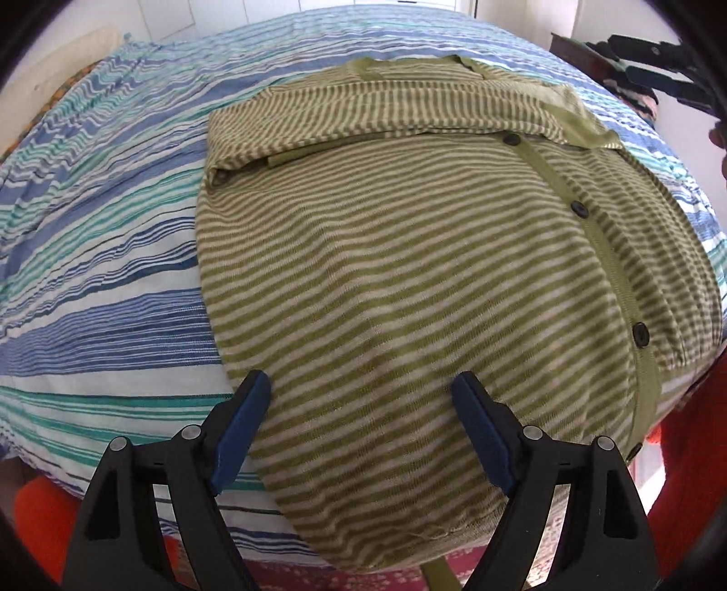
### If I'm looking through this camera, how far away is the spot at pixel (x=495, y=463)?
71 millimeters.

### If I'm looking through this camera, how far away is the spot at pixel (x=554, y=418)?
103 millimeters.

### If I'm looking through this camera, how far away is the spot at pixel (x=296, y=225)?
161 millimeters.

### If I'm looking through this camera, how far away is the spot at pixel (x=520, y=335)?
118 millimeters.

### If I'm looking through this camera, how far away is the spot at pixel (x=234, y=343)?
134 millimeters.

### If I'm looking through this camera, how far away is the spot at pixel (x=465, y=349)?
117 millimeters.

